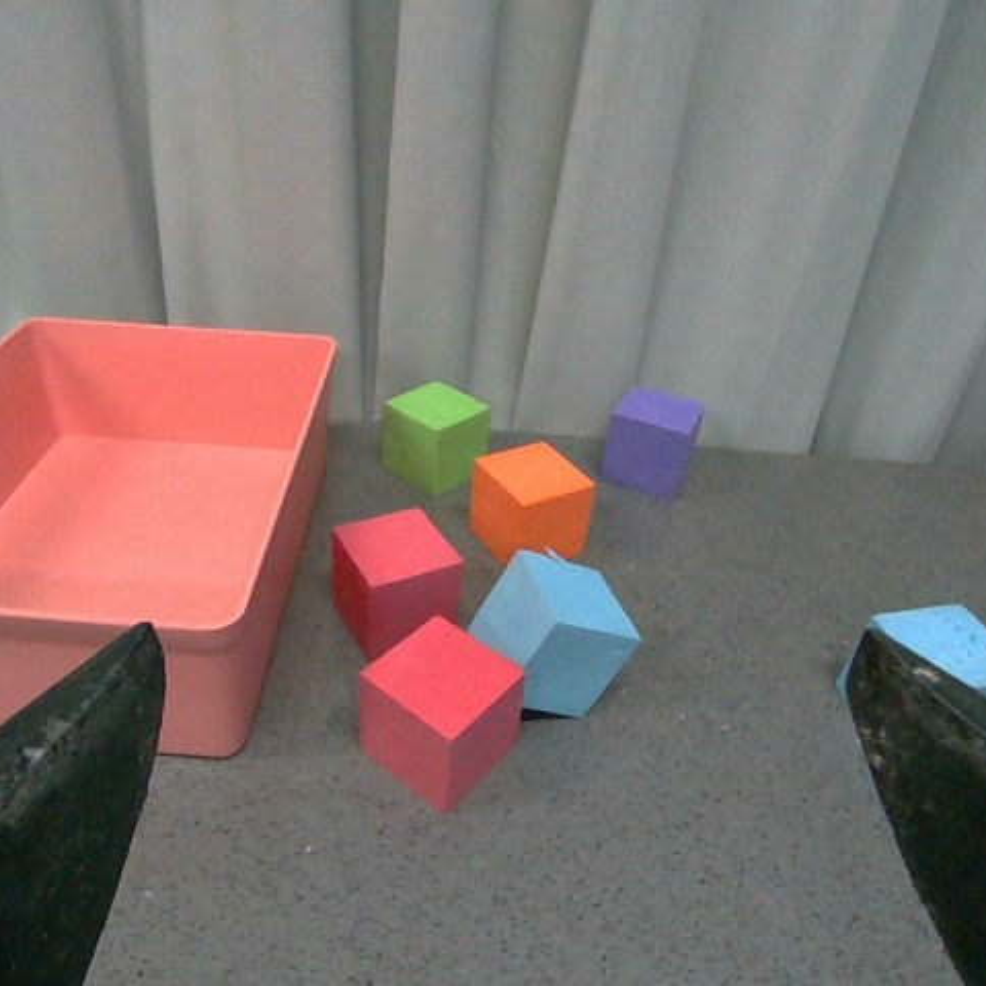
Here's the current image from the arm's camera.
fingers to the block at x=440, y=697 forward along the tool axis: 8 inches.
horizontal and vertical fingertip correction for the block at x=440, y=697: Left by 0 inches; down by 8 inches.
